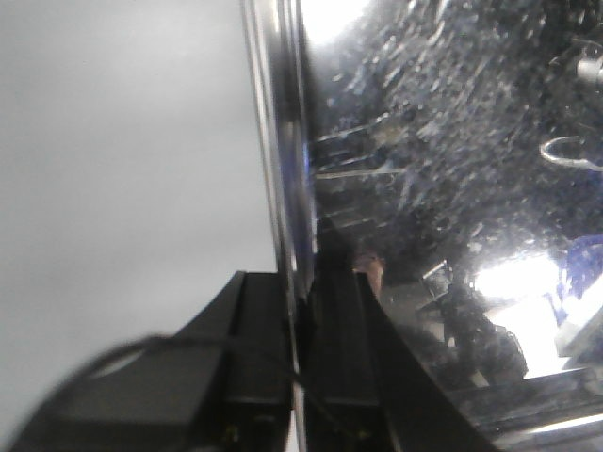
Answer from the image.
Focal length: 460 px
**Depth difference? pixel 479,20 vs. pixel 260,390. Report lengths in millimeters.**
56 millimetres

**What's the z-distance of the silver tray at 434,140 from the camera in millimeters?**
150 millimetres

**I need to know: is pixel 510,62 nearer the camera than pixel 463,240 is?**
Yes

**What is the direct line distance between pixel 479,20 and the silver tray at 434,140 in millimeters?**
37 millimetres

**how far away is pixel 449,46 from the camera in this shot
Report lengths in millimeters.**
138 millimetres

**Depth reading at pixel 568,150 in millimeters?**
146 millimetres

